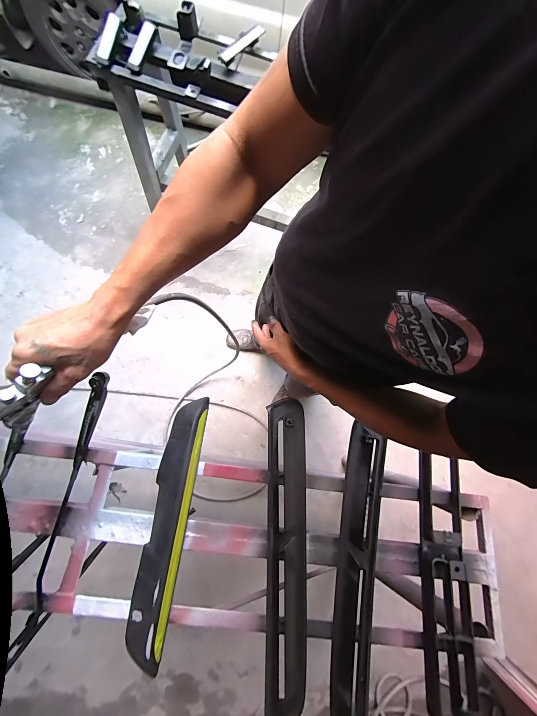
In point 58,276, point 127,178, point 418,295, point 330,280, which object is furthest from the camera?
point 127,178

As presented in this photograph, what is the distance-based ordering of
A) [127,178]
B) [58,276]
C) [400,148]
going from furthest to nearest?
1. [127,178]
2. [58,276]
3. [400,148]

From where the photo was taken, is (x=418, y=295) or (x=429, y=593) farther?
(x=429, y=593)

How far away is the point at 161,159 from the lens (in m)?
1.183

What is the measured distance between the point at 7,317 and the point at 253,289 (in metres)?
1.291

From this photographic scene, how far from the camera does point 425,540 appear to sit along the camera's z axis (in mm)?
565

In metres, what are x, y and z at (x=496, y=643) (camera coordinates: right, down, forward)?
(0.432, 0.541, 0.529)

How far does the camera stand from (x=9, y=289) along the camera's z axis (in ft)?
4.968

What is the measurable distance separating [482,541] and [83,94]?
290.6 cm

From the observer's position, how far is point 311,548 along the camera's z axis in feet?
1.788

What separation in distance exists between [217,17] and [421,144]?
5.763 ft

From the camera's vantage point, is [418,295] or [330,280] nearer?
[418,295]

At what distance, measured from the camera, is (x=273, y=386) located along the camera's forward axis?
4.645ft

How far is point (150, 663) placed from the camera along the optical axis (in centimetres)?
43.5

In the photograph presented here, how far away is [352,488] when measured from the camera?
57.3 centimetres

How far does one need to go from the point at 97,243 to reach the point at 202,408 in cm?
151.2

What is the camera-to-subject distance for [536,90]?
119 mm

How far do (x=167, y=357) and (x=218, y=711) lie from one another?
1449 mm

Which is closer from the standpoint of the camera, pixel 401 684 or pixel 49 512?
pixel 49 512

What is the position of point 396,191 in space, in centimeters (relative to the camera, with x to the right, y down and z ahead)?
(8.5, -11.0, 18.5)

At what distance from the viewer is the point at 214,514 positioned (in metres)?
1.201

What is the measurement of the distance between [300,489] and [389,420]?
272 millimetres

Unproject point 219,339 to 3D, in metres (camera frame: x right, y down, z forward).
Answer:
(-0.256, -0.095, 1.449)
